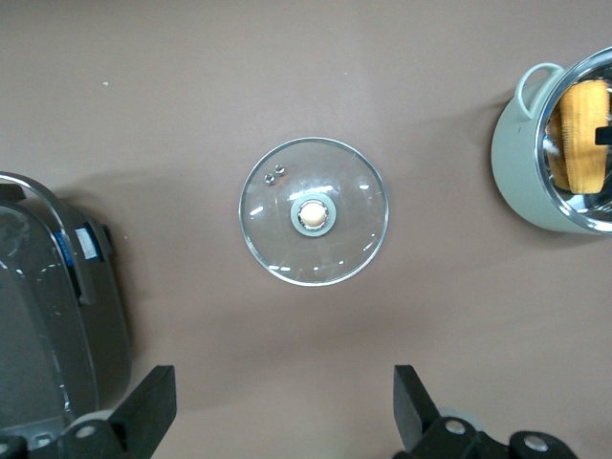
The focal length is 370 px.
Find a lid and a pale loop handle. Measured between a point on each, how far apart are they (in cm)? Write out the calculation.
Lid: at (313, 201), depth ≈ 58.5 cm
Pale loop handle: at (556, 71), depth ≈ 47.4 cm
Difference in the image plane ≈ 35.0 cm
Depth difference = 58.5 - 47.4 = 11.1 cm
Straight-line distance = √(difference in the image plane² + depth difference²) = √(35.0² + 11.1²) = 36.7 cm
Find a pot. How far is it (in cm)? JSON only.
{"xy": [519, 160], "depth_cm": 50.8}
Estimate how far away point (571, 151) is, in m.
0.49
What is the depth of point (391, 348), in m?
0.62
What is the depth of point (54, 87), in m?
0.58
